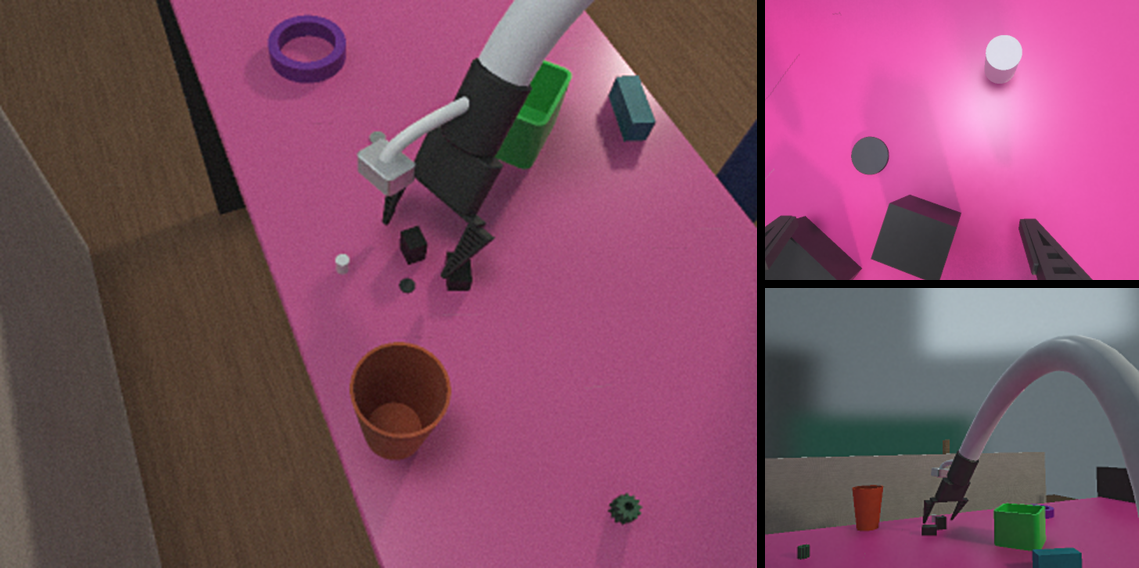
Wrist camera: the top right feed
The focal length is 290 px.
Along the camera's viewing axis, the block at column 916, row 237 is 0.101 m out.
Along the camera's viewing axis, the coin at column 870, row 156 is 0.136 m out.
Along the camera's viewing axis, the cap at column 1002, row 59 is 0.117 m out.
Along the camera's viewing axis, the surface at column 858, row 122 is 0.140 m out.
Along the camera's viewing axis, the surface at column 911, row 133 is 0.138 m out.
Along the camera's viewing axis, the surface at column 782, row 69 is 0.146 m out.
